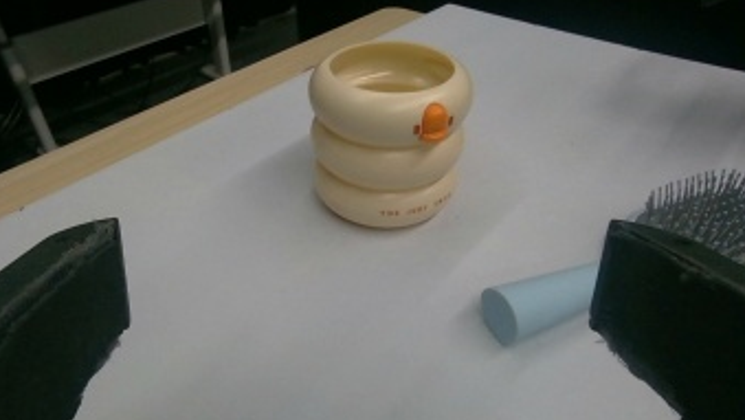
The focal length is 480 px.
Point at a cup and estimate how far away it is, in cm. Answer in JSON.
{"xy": [392, 130], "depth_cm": 27.2}
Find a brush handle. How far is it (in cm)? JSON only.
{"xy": [539, 302], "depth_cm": 25.0}
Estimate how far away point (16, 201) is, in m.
0.396
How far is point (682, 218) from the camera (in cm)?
28.9
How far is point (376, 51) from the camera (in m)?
0.332
